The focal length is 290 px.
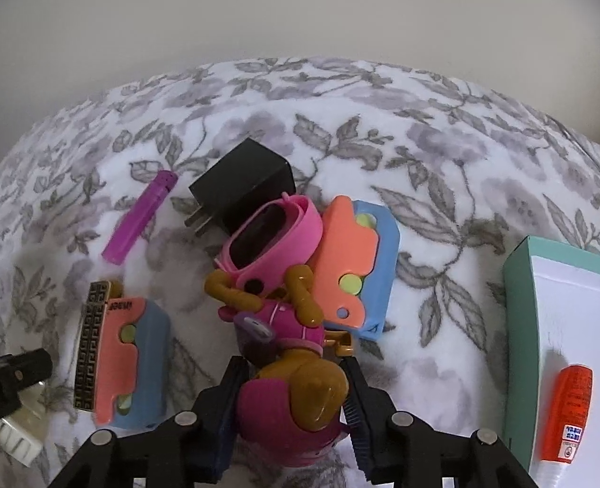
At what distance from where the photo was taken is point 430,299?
141mm

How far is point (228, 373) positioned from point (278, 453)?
1.36 inches

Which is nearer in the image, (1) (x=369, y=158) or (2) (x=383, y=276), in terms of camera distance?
(2) (x=383, y=276)

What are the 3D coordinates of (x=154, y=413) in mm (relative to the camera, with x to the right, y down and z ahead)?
(-68, 77, 106)

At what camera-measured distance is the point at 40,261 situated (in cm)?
18.6

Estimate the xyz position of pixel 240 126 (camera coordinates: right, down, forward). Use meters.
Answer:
(-0.049, -0.102, 0.233)

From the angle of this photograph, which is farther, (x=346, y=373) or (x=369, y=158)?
(x=369, y=158)

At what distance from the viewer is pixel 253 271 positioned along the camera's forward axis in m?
0.12

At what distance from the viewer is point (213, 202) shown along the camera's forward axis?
15.7 cm

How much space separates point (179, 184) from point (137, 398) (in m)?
0.15

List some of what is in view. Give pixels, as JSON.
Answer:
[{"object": "pink watch", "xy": [271, 233]}]

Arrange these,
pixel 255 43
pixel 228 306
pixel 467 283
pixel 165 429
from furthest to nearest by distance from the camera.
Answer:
pixel 255 43 → pixel 467 283 → pixel 228 306 → pixel 165 429

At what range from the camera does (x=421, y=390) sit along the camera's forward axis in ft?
0.38

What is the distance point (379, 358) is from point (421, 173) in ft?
0.42

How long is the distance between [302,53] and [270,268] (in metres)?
0.33

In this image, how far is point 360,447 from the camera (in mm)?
68

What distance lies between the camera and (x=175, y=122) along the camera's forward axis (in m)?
0.26

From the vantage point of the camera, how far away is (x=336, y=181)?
7.45 inches
